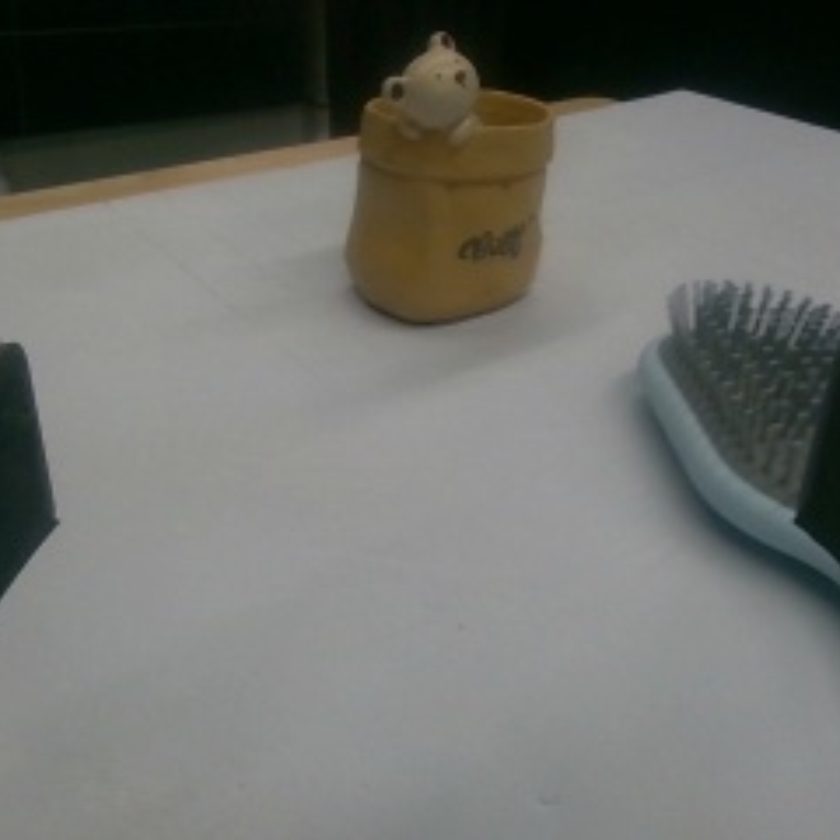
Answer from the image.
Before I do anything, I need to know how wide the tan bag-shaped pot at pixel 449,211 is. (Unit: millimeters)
74mm or so.
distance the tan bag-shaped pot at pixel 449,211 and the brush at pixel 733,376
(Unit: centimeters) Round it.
About 12cm apart.
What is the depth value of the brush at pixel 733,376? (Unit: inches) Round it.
About 9in from the camera.
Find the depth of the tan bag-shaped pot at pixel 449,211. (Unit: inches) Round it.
It's 11in away.
